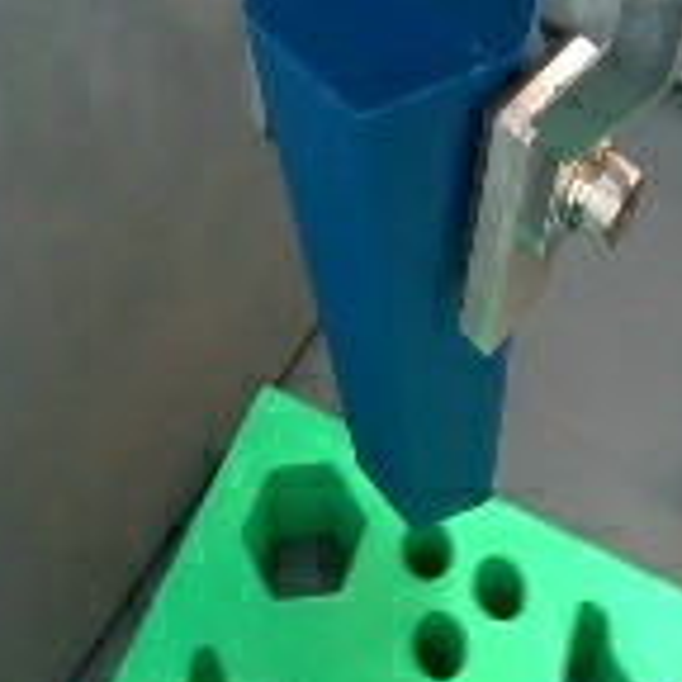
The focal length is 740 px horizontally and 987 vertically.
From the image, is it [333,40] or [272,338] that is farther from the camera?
[272,338]

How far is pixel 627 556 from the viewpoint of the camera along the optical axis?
1.187 ft

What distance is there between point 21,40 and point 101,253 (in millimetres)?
80

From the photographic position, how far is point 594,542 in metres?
0.366

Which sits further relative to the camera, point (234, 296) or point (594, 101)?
point (234, 296)

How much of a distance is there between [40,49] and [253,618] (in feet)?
0.705

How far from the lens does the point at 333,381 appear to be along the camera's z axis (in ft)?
1.356

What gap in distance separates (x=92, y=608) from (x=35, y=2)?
0.690 ft

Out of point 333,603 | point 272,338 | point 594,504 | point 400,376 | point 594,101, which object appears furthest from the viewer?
point 272,338

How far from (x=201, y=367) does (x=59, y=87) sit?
0.396 ft

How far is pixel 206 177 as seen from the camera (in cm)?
38.8

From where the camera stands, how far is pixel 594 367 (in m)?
0.419

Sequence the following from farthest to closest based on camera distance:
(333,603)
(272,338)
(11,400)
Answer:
(272,338), (11,400), (333,603)

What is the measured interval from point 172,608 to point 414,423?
0.155 meters

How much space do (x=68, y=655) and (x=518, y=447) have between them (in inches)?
9.18

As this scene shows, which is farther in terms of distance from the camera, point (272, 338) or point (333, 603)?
point (272, 338)

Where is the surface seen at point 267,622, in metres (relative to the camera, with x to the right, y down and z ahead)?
(-0.029, 0.084, 0.295)

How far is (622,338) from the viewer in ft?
1.409

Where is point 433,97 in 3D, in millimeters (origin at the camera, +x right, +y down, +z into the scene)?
(14, -28, 114)

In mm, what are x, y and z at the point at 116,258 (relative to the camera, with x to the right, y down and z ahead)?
(-108, -30, 355)

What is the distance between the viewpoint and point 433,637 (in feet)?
0.998

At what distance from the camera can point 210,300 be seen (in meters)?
0.385

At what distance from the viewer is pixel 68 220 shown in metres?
0.342
